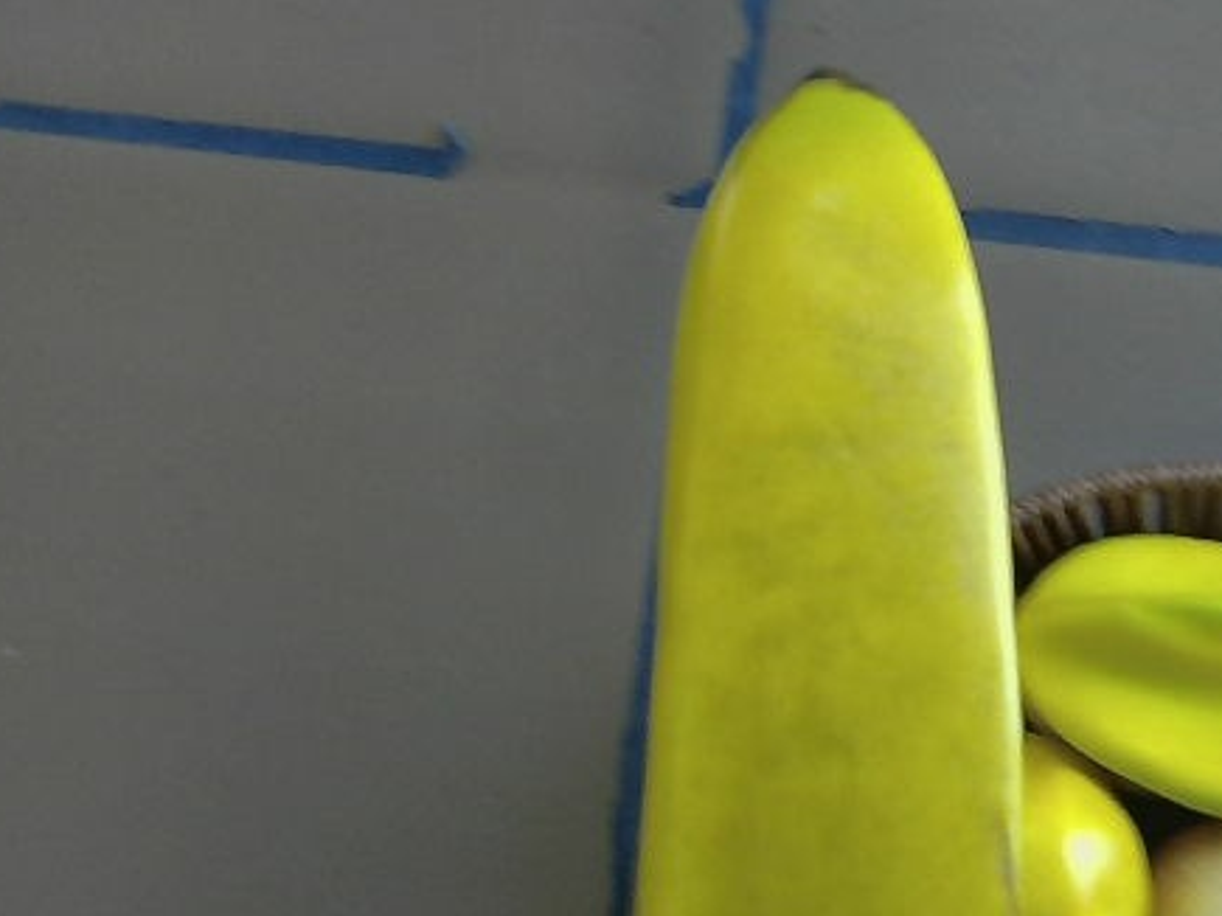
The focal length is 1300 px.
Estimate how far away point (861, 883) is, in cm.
12.0
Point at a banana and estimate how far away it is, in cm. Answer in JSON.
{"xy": [832, 802], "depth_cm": 12.2}
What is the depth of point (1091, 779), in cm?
29.8
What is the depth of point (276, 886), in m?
0.39
